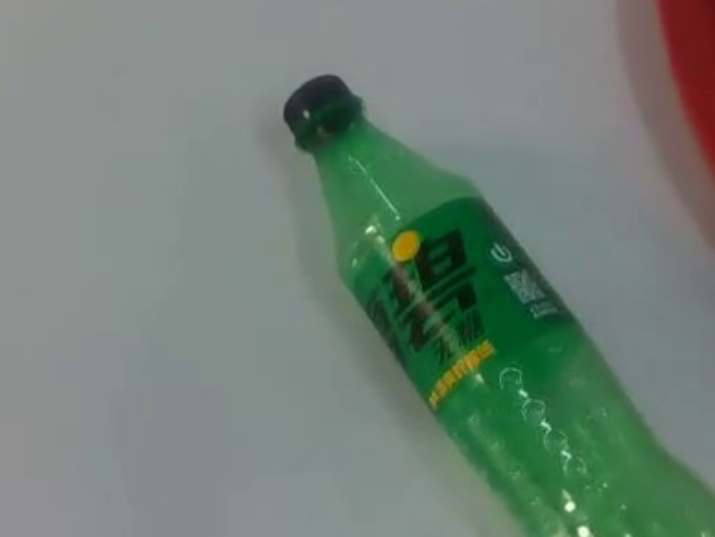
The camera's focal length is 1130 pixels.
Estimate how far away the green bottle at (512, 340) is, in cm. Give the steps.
True size ≈ 5.7 cm
Edge pixels: (425, 399), (565, 306)
Apparent size = √((565 − 425)² + (399 − 306)²) = 168 px
Distance = focal length × true size ÷ apparent size = 1130 × 5.7 ÷ 168 = 38.3 cm
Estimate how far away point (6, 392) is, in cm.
42.5
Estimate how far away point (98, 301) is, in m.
0.447
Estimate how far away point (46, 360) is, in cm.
43.3
